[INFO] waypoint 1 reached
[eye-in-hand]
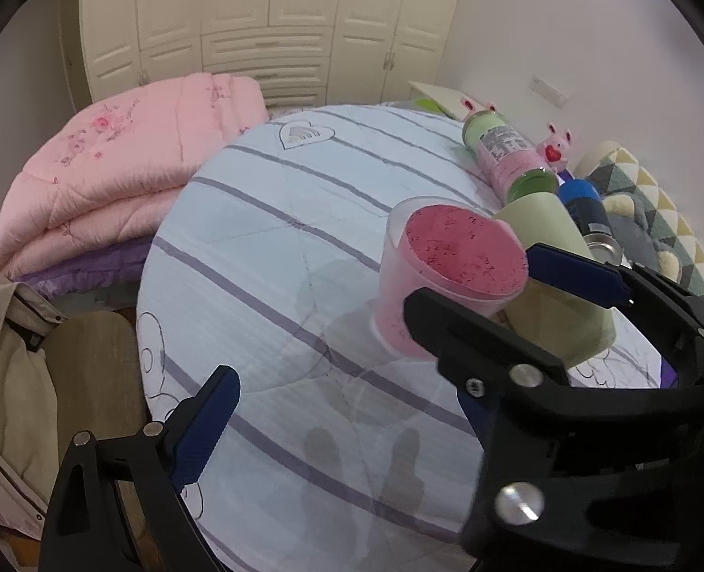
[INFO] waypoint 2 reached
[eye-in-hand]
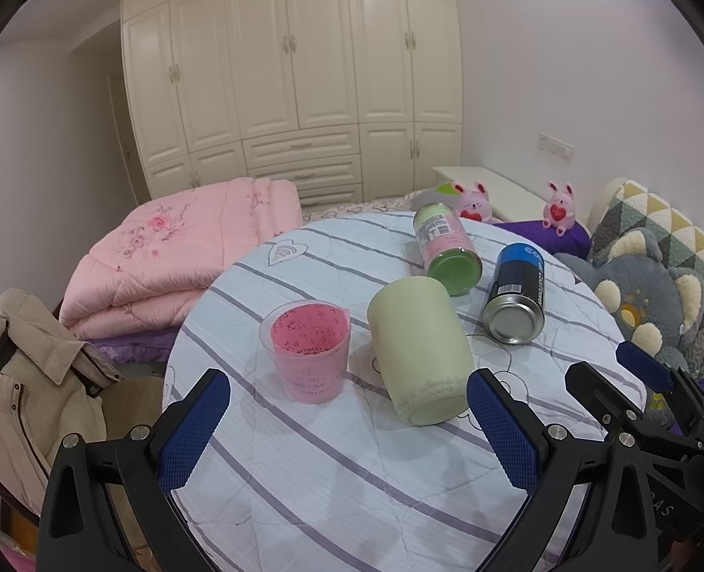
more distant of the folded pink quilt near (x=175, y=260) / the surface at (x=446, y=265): The folded pink quilt near (x=175, y=260).
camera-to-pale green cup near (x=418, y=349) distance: 197 mm.
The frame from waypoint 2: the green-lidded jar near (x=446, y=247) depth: 303 mm.
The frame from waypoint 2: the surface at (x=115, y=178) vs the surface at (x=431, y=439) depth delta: 2015 mm.
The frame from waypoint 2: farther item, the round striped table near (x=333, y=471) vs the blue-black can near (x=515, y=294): The blue-black can.
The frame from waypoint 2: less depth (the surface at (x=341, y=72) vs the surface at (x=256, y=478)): The surface at (x=256, y=478).
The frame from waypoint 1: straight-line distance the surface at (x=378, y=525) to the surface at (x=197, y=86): 1319 mm.
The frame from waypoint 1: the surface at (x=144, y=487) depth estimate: 43 mm.
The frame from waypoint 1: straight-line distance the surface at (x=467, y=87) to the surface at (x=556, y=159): 1161 mm.
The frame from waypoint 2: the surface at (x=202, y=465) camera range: 174 mm.
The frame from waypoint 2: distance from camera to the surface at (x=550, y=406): 197 mm.
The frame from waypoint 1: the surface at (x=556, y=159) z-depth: 668 mm.
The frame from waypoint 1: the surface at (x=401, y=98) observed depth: 1772 mm.
